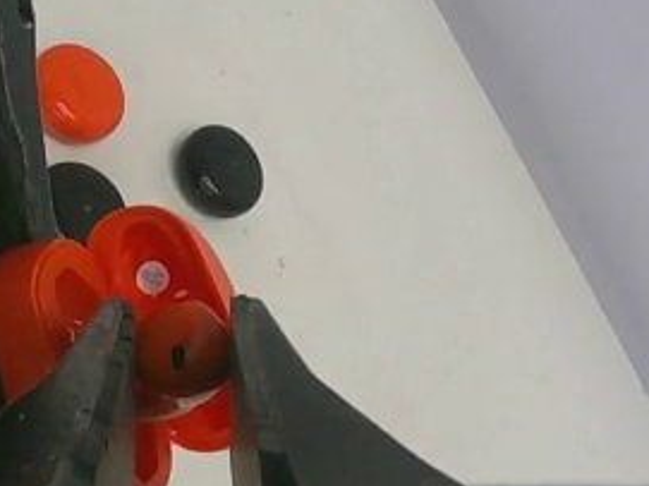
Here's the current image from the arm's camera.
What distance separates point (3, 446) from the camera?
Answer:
3.3 inches.
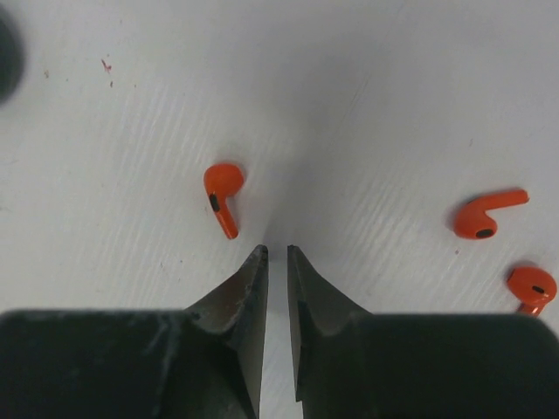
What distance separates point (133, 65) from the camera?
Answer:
5.6 inches.
